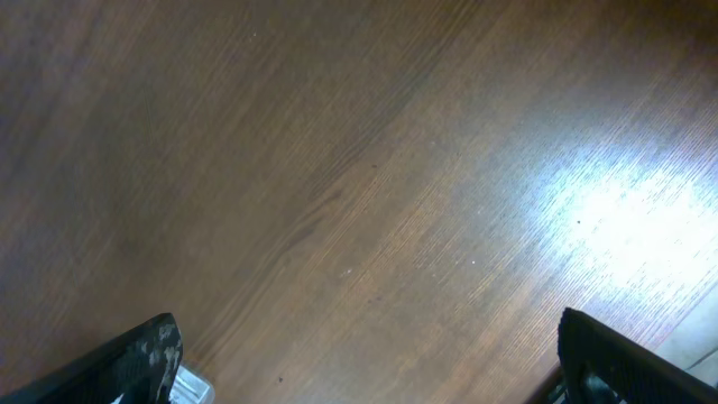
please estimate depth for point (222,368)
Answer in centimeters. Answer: About 42.6 centimeters
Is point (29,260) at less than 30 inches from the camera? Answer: Yes
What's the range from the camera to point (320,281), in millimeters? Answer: About 409 millimeters
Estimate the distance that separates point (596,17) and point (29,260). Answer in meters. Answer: About 0.683 meters
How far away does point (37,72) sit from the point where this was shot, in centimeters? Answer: About 40.4 centimeters
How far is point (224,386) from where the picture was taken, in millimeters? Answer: About 428 millimeters
